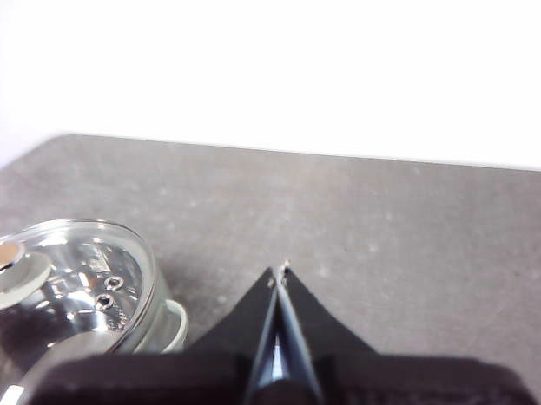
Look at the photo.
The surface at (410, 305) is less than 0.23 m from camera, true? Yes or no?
no
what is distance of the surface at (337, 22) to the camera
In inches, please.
27 in
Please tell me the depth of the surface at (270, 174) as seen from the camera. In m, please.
0.77 m
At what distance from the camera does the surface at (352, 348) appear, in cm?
8 cm
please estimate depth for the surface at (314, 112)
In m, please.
0.79 m
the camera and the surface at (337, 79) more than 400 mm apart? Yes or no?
yes
